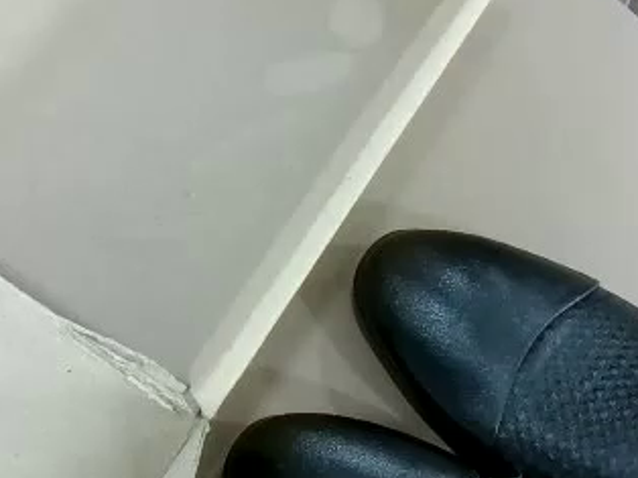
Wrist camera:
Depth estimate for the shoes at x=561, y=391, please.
23.6 centimetres
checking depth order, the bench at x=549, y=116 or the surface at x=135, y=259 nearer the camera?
the surface at x=135, y=259
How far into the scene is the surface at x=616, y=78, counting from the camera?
33.2 centimetres
